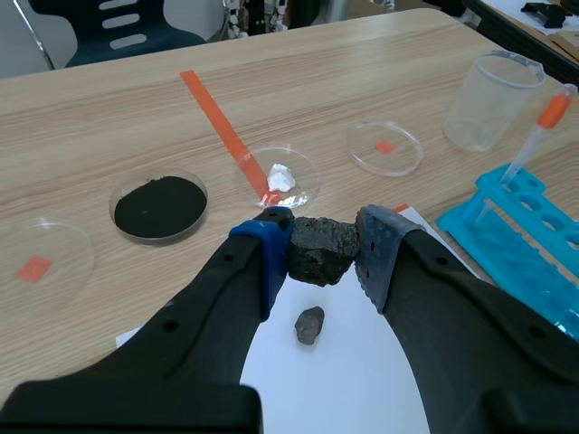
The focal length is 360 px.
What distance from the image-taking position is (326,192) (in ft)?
1.215

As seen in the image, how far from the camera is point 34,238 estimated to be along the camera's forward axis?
0.993ft

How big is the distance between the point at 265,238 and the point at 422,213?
289 mm

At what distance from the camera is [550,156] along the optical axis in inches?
17.59

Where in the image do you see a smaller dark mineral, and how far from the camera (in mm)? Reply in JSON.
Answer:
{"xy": [309, 325], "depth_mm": 262}

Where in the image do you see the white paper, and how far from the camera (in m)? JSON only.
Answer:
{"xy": [353, 372], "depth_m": 0.262}

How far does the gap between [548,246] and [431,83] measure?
343 mm

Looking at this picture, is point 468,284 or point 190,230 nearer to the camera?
point 468,284

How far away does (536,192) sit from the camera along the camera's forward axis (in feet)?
0.967

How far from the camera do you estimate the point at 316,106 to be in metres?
0.461

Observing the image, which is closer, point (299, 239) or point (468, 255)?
point (299, 239)

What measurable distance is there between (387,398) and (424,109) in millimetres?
378

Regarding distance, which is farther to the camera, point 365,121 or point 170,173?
point 365,121

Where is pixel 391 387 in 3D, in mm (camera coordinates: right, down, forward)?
(72, 120, 258)

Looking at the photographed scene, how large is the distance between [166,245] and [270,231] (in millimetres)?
221

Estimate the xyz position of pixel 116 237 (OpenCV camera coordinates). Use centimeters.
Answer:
(-15.5, 1.2, 31.1)

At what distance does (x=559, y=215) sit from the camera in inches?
11.05

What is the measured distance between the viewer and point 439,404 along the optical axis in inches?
3.74

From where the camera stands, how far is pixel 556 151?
0.456 m
